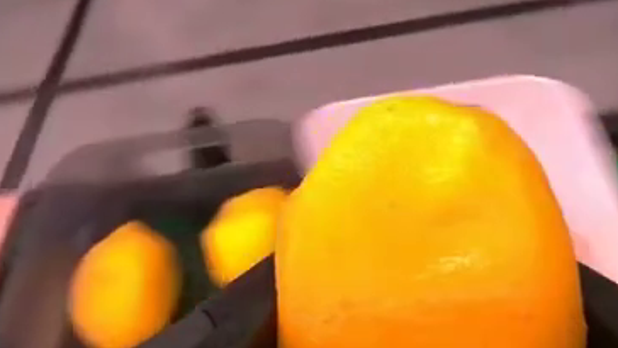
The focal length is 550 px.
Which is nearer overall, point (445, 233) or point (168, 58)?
point (445, 233)

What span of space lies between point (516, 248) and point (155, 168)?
0.939 ft

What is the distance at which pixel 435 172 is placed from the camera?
79 millimetres

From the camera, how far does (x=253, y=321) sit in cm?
7.5

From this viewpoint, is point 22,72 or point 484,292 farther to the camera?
point 22,72

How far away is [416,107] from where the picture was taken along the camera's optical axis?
8.7cm

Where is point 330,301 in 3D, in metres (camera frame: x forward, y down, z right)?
(0.076, 0.018, 0.003)

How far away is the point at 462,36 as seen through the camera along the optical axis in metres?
1.66

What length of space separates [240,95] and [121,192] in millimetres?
1387

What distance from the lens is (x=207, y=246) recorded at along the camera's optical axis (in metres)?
0.30

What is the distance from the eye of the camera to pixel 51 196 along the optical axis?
0.33 metres

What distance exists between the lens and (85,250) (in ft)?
1.10

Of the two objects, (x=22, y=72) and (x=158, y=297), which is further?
(x=22, y=72)

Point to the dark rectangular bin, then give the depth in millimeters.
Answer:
[56,253], 327 millimeters

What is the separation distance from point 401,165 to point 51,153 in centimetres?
182.3

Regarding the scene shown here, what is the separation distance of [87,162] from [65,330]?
9.5cm

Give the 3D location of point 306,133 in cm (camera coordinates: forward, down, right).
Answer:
(29.3, -2.2, -0.1)

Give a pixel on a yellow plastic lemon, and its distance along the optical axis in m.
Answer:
(428,286), 0.073 m

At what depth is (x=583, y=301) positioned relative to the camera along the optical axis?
0.08 meters
